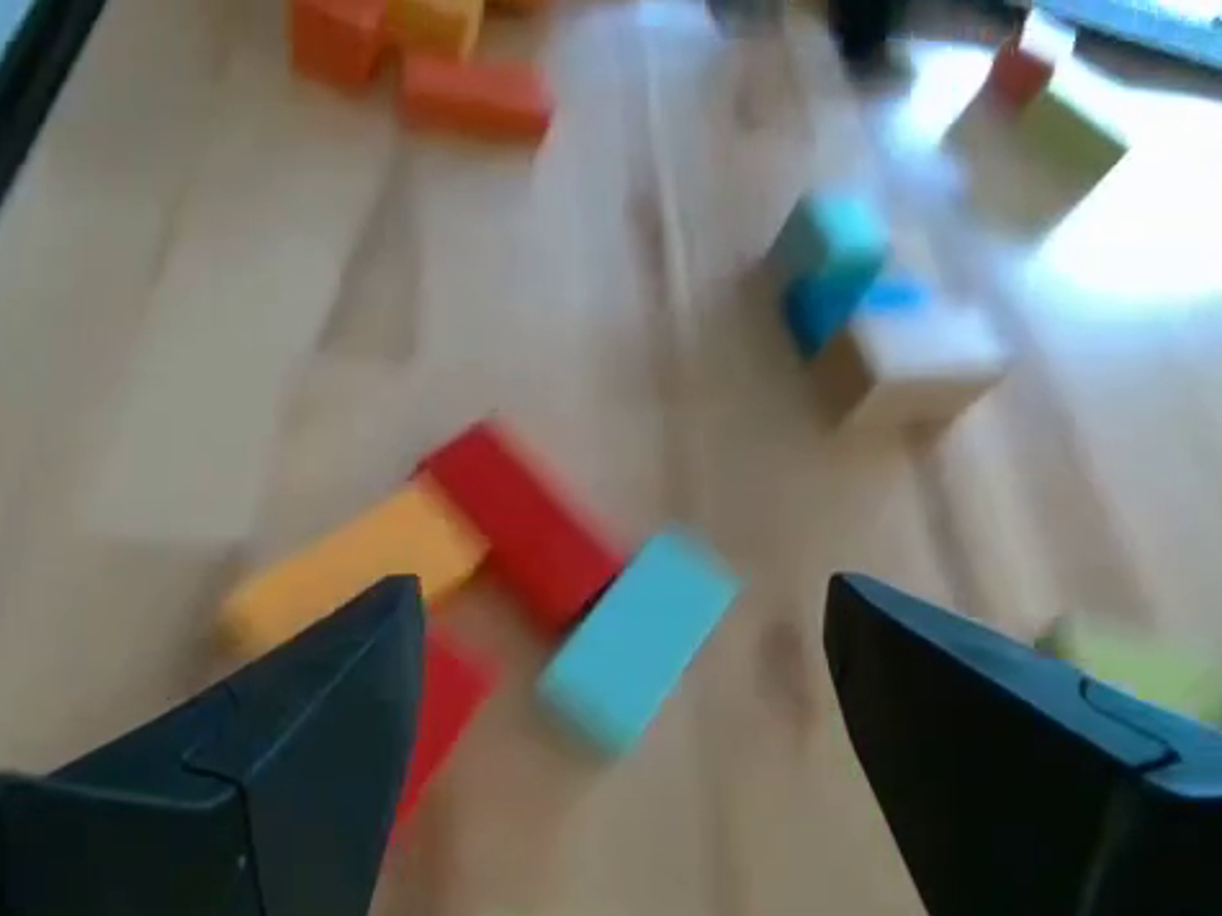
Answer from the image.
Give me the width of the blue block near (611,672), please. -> 1 inch
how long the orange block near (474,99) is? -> 2 inches
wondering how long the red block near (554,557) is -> 2 inches
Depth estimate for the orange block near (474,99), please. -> 13 inches
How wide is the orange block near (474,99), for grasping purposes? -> 1 inch
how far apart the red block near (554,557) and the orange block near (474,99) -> 8 inches
